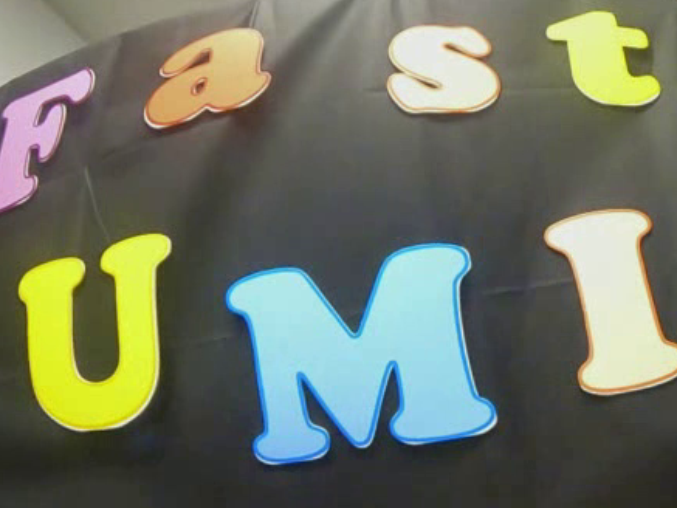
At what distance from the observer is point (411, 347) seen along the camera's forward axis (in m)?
0.636

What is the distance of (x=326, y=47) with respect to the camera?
826 millimetres

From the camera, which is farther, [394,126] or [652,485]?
[394,126]

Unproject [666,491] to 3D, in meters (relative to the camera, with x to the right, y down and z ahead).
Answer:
(0.442, 0.371, 0.501)

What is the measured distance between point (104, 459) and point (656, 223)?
3.101 ft

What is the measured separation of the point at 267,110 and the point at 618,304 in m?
0.643

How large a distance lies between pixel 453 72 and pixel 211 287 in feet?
1.739

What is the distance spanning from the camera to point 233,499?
611 mm

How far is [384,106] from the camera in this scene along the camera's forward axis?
0.763 meters

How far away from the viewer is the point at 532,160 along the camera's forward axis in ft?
2.302

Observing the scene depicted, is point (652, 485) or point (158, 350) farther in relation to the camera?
point (158, 350)

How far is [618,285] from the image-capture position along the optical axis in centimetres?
61.4

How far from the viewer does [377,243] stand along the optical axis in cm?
68.9

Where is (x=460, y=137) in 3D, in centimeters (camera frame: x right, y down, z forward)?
(17.2, -20.6, 72.8)

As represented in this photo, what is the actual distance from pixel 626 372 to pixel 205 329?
597mm

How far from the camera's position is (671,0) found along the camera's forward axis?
803 millimetres

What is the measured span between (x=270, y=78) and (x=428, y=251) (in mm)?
448

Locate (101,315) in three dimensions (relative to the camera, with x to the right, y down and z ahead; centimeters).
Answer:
(-38.4, 8.1, 72.3)

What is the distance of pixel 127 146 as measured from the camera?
2.651ft

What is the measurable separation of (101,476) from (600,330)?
2.626ft
